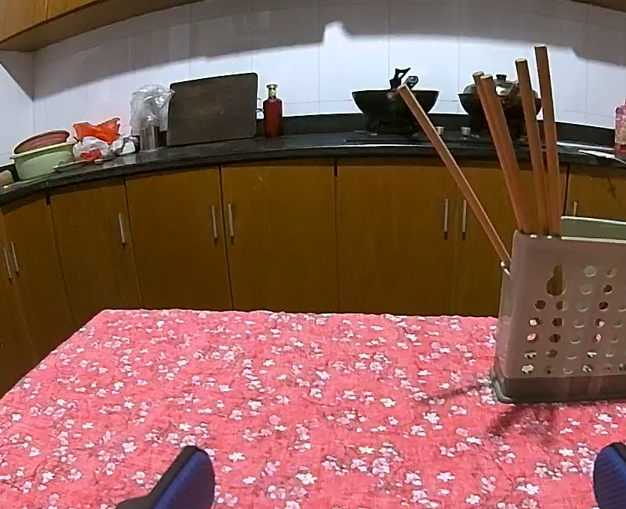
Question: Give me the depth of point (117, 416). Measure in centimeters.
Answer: 35.4 centimeters

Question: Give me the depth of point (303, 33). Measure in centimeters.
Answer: 188.0 centimeters

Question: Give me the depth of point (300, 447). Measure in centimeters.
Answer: 30.9 centimeters

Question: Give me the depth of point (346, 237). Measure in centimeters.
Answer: 150.9 centimeters

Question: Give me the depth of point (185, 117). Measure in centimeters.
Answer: 198.2 centimeters

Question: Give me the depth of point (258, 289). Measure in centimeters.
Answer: 160.6 centimeters

